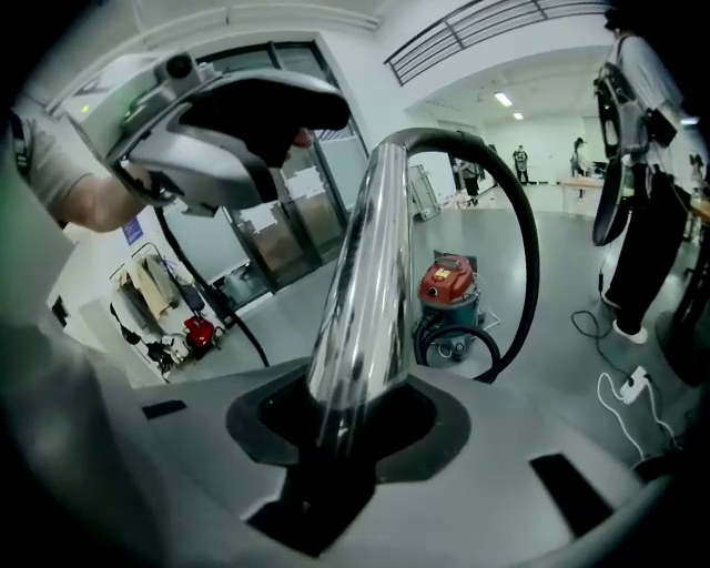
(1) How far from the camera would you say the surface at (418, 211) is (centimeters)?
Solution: Its depth is about 319.8 centimeters.
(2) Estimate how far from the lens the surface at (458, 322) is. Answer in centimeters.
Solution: 72.8 centimeters.
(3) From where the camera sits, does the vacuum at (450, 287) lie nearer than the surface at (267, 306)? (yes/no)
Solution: yes
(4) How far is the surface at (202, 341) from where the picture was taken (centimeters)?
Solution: About 155.8 centimeters.
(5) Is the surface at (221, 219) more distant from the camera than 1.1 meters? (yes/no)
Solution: yes
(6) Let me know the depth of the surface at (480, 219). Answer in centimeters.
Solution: It's 229.2 centimeters away.
